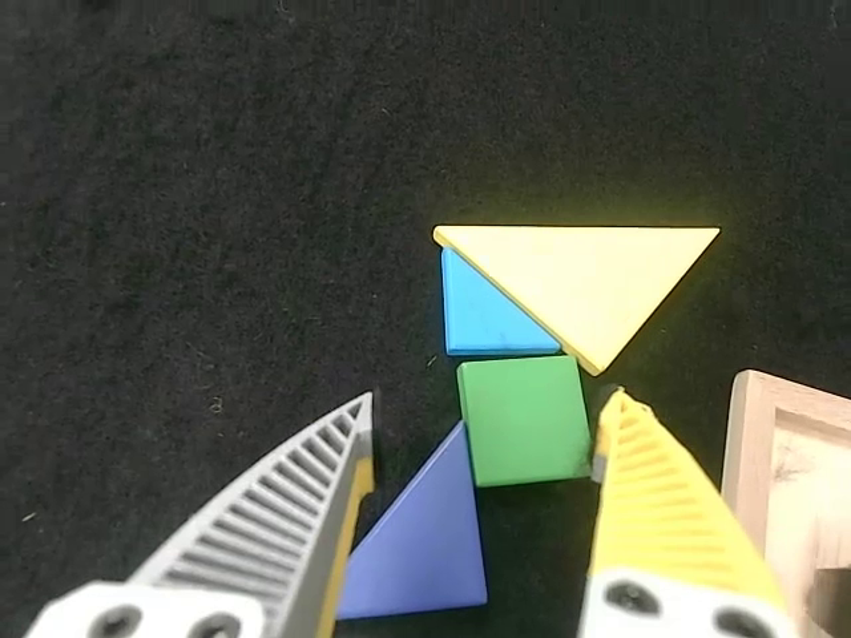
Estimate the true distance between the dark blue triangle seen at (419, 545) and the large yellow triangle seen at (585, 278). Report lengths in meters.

0.095

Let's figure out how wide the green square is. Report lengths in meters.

0.035

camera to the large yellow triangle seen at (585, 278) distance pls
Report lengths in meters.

0.192

